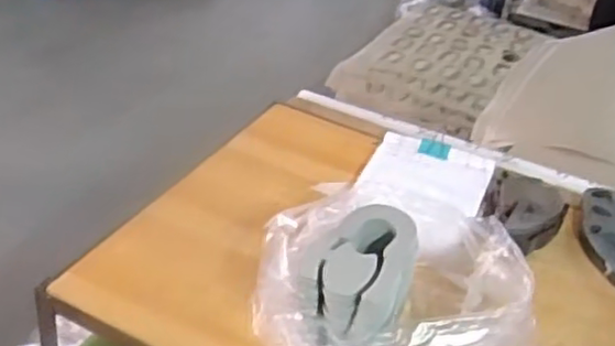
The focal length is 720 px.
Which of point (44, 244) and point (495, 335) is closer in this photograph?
point (495, 335)

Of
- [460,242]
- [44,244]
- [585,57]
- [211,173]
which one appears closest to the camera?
[460,242]

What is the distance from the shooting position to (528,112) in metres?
1.756

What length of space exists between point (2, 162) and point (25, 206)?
7.01 inches

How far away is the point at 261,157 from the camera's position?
4.070 feet

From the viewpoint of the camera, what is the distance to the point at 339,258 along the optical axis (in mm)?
843

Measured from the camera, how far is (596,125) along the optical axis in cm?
181.2

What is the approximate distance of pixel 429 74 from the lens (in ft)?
9.352

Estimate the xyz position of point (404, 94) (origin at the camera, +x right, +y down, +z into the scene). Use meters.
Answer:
(0.374, -0.304, 2.791)

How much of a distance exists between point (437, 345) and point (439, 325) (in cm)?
2.2

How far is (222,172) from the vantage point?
1175 mm

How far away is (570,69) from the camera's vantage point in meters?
1.901

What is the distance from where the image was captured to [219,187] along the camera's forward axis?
3.739ft

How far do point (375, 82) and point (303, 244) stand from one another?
2.043 m

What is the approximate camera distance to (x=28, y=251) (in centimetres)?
260.3

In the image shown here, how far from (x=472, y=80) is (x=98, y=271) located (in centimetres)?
209.8

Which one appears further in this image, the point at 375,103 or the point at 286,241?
the point at 375,103

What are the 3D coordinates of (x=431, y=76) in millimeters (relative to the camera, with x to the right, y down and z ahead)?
(487, -377, 2827)

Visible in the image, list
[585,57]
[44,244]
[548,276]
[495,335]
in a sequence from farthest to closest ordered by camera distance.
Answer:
[44,244] > [585,57] > [548,276] > [495,335]

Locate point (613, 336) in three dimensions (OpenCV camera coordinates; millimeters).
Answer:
(404, 216, 949)

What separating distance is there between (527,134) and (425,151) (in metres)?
0.572

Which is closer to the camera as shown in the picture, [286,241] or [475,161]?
[286,241]

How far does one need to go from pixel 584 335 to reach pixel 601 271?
148mm
